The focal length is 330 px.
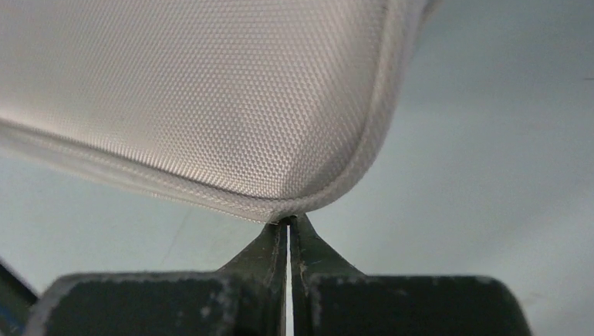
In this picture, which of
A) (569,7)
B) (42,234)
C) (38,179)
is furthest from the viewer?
(42,234)

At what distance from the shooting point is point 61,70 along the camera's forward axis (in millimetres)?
126

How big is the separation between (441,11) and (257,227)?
0.167 m

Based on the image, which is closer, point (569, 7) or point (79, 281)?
point (79, 281)

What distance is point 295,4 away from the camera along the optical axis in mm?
94

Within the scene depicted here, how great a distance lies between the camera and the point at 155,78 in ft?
0.362

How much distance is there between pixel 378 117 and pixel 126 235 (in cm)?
26.5

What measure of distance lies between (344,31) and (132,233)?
26.1 centimetres

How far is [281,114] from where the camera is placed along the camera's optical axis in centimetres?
9.7

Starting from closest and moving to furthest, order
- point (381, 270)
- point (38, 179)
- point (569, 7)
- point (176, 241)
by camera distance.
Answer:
point (569, 7) < point (381, 270) < point (176, 241) < point (38, 179)

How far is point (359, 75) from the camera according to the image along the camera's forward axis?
0.094m

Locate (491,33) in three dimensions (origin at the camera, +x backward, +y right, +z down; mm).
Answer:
(-148, 86, -59)

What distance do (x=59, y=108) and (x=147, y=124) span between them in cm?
4.5

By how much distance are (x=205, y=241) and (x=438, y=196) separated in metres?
0.170

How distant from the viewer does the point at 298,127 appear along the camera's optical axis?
0.317 feet

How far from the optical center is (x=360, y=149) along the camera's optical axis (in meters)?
0.098

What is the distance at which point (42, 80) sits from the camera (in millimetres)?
130

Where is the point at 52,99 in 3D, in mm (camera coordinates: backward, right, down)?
(-130, -98, -28)

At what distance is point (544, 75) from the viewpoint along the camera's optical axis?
14.7 cm

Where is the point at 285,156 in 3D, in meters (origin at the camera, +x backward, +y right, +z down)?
(-0.100, -0.004, -0.004)

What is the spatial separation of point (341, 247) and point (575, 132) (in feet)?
0.438

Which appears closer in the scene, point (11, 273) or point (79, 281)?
point (79, 281)

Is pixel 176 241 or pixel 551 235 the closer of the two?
pixel 551 235
